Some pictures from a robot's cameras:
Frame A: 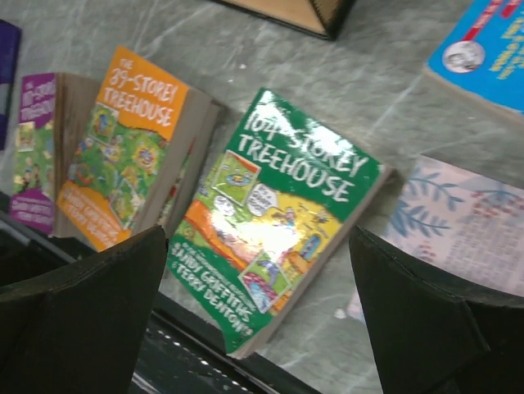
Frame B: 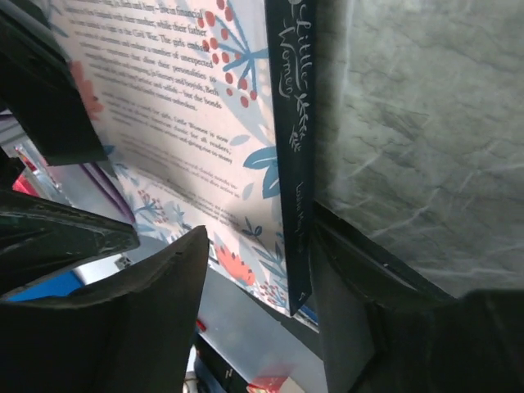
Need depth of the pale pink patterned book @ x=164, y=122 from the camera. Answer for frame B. About 13.9 cm.
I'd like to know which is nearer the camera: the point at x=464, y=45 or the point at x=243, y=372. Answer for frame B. The point at x=464, y=45 is nearer the lens.
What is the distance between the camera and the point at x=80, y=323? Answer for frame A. Close to 8.3 cm.
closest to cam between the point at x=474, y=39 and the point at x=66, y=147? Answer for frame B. Looks like the point at x=474, y=39.
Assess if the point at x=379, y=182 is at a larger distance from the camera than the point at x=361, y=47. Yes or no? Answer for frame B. Yes
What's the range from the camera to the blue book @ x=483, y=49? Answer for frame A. The camera is 20.5 cm from the blue book @ x=483, y=49.
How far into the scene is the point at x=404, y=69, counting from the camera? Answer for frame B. Maybe 8.3 cm.
